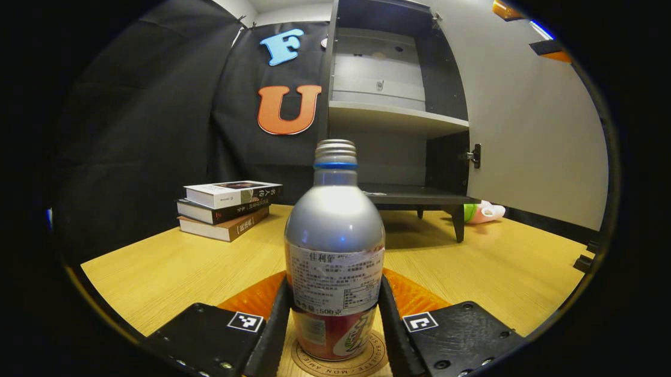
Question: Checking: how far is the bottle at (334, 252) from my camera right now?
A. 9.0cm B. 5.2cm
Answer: A

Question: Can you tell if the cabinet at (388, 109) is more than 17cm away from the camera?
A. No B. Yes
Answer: B

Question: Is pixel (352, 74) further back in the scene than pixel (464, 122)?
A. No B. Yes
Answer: B

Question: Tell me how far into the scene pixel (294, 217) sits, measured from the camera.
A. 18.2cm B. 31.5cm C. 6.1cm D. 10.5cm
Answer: D

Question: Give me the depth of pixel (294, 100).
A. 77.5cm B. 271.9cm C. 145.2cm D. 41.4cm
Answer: A

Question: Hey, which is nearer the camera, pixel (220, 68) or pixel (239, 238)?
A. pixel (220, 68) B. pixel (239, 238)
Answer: B

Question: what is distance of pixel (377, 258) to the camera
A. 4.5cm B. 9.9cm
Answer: B

